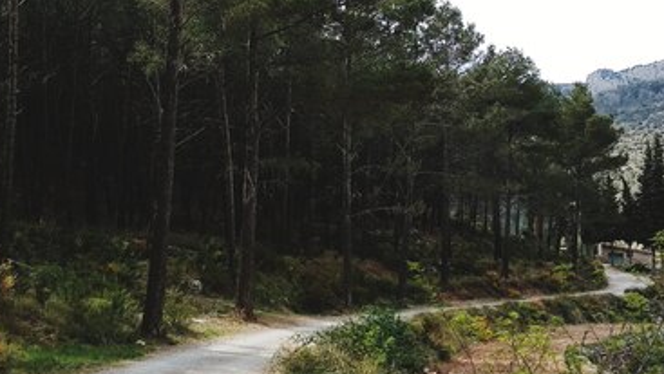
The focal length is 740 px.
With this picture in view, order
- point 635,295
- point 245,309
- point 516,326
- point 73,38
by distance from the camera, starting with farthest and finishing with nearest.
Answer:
1. point 73,38
2. point 245,309
3. point 516,326
4. point 635,295

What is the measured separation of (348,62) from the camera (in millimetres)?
26524

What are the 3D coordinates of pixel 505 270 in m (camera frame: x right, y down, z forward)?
(9.90, 4.74, 42.77)

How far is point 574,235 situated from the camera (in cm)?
5163

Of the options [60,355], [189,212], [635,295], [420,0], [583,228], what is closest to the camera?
[635,295]

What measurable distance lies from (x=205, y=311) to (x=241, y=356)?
7046 millimetres

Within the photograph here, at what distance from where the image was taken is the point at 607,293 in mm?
42962

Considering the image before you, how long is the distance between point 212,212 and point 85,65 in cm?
1485

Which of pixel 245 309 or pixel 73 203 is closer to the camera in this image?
pixel 245 309

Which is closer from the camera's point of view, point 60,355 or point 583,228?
point 60,355

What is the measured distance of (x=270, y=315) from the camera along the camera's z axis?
23648mm

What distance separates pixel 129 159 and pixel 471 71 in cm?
1876

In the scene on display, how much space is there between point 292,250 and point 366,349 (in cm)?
2420

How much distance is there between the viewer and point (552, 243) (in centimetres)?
7940

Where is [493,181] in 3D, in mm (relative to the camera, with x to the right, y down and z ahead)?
(8087, -283, 37573)

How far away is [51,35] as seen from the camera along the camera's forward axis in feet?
112

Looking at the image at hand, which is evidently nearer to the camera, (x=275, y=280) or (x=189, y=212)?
(x=275, y=280)

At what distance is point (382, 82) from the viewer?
82.5ft

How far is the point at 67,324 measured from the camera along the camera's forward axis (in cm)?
1519

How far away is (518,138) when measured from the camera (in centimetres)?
4680

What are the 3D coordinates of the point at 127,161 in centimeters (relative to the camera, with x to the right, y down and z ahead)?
(-1131, -140, 4063)

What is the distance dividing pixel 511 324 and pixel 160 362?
27.2 ft

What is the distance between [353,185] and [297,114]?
49.0ft
